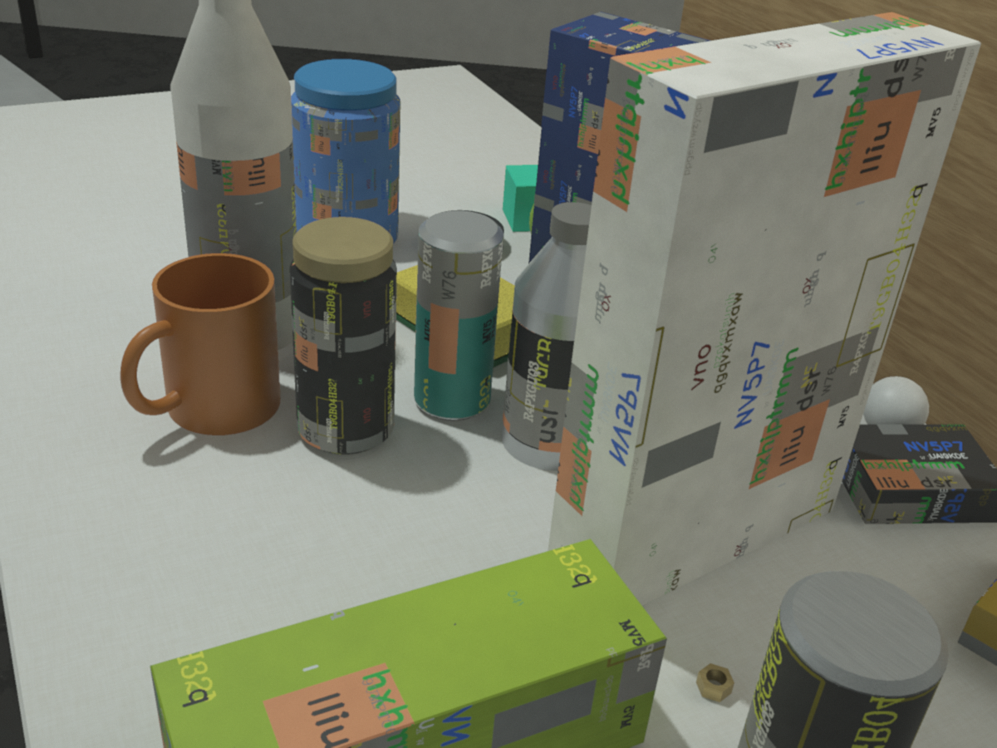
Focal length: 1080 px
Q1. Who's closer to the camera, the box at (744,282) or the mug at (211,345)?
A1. The box

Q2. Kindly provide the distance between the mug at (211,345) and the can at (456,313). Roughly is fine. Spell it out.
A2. Fifteen centimetres

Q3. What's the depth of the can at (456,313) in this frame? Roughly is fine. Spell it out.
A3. Sixty-eight centimetres

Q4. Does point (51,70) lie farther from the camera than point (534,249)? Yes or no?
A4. Yes

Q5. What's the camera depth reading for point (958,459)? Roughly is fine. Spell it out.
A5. Sixty-eight centimetres

